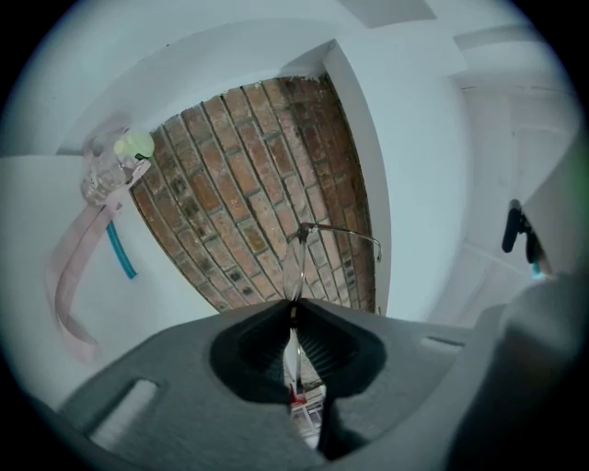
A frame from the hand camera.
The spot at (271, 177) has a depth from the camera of 0.37 metres.
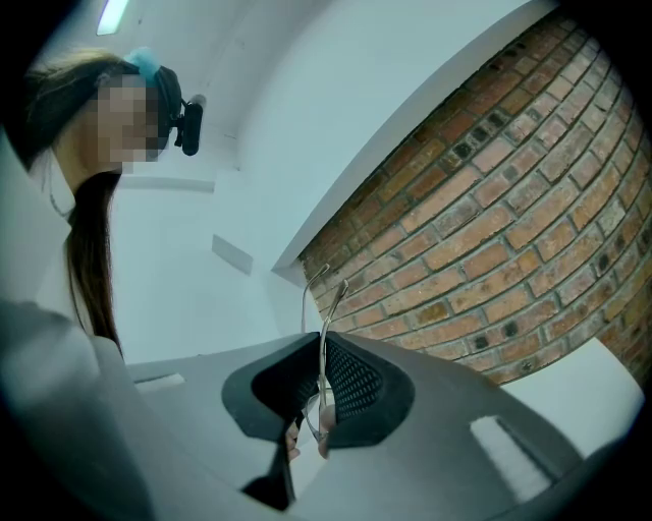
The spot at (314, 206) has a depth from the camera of 0.42 metres.
